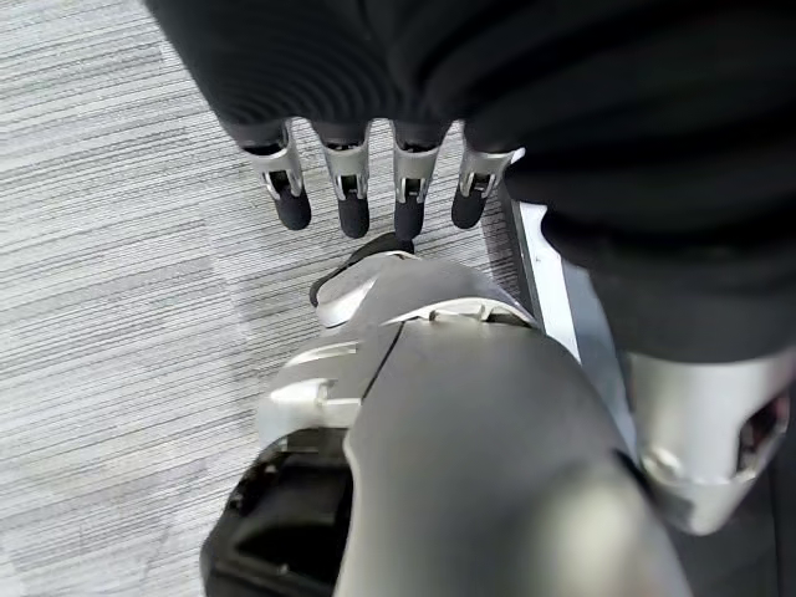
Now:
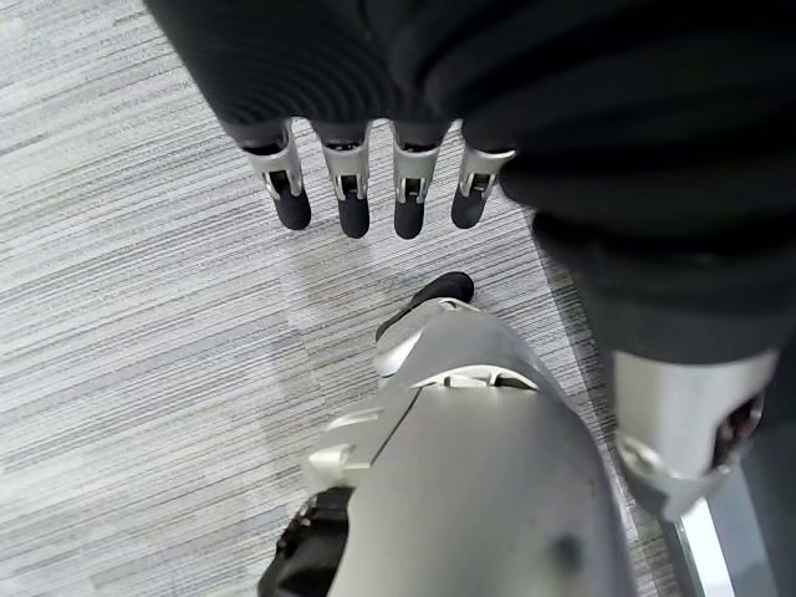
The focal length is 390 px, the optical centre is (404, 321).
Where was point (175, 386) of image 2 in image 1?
[82, 329]
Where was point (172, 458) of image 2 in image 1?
[78, 405]
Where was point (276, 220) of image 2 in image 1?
[203, 153]
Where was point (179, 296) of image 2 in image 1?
[87, 230]
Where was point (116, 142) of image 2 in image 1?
[16, 42]
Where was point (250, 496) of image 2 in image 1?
[166, 449]
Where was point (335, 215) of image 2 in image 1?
hidden
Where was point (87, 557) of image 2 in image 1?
out of view
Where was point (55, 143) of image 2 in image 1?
out of view
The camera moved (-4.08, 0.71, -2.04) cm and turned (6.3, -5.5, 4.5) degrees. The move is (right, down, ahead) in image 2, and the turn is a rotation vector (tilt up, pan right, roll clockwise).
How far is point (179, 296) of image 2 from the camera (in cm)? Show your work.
Same point in image 1: (87, 230)
Lens distortion: small
With the camera's turn undone = (87, 230) rotated by (-6.3, 5.5, -4.5) degrees = (145, 300)
Shift in x = 145 - 179 = -34 px
Pixels from centre = 145 - 404 = -259 px
Depth = (focal length · move right - pixels from centre · move ahead) / shift = (390 · (-4.08) - (-259) · (-2.04)) / (-34) = (-1591.2 - 528.36) / (-34) = -2119.56 / (-34) = 62.3 cm
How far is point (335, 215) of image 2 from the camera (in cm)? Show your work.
Same point in image 1: hidden, so can't triangulate
Estimated depth ≈ 65.2 cm
